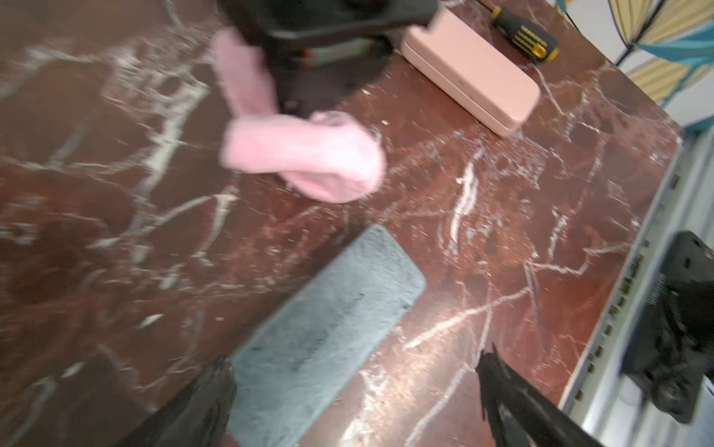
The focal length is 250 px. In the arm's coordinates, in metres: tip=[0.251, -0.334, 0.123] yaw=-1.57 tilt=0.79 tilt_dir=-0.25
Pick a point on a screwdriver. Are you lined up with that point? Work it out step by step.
Screwdriver: pixel (525, 34)
Where the gripper would land if lowered straight down: (326, 335)
Gap right in the image ≈ 0.254 m
Gap up in the image ≈ 0.338 m
Image right, in the arm's axes = (cos(yaw), sin(yaw)) = (cos(-1.57), sin(-1.57)) = (0.001, -1.000)
Image up, in the arm's axes = (-sin(yaw), cos(yaw)) = (1.000, 0.001)
Move = gap right · image right + gap up · image up = 0.254 · (0.001, -1.000) + 0.338 · (1.000, 0.001) = (0.338, -0.254) m
Target = tip + move = (0.251, -0.334) + (0.338, -0.254) = (0.589, -0.588) m
Length of the move = √(0.338² + (-0.254)²) = 0.423 m
Lined up (within 0.02 m)? 0.423 ≥ 0.02, so no
